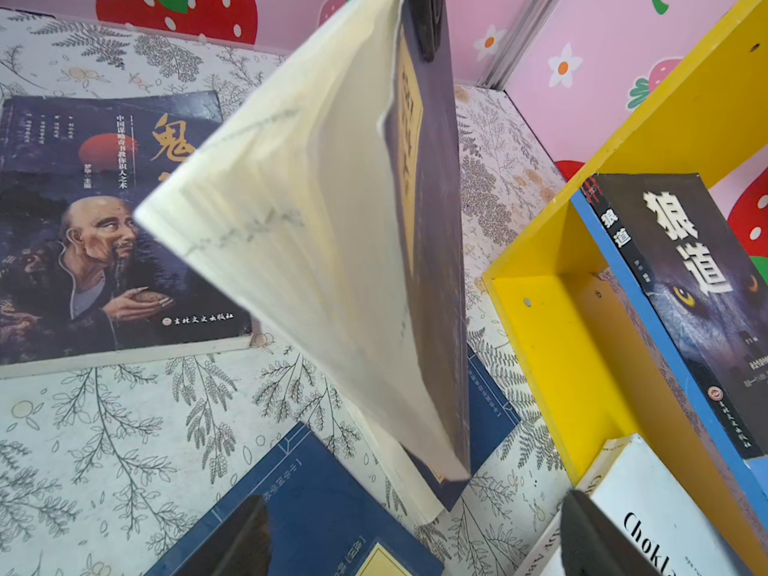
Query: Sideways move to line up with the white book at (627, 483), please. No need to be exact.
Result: That's 7 inches right.
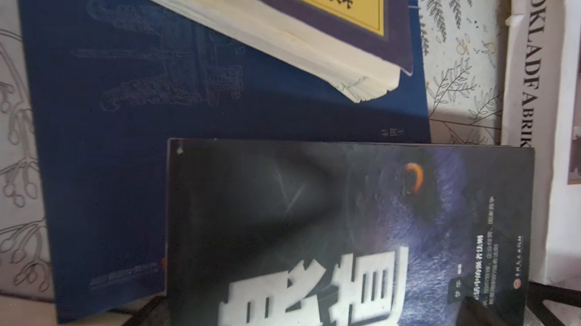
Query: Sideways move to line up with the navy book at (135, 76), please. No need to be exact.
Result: That's 3 inches left.
